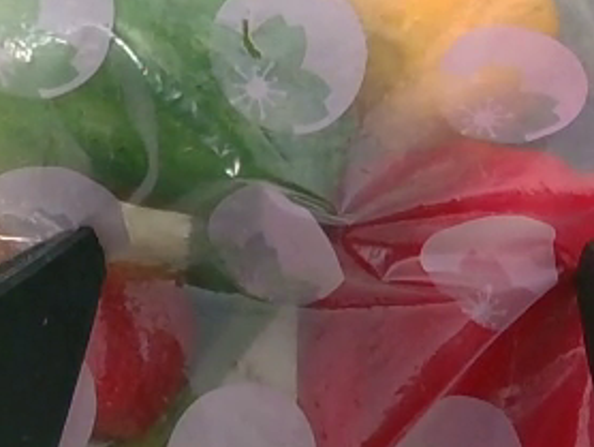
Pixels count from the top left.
Find the depth of the spot at pixel (84,332). Answer in cm. Leave out the unit.
Answer: 14.6
What's the distance from my viewpoint to the spot at pixel (272,208) (cm)? Leave out the unit.
Answer: 14.8
Which one is more distant from the lens: the spot at pixel (24,268) or the spot at pixel (112,422)?
Answer: spot at pixel (112,422)
How far is it from the spot at pixel (112,118) over to the spot at pixel (372,328) (cm)? Leave out the unit.
Answer: 5.8
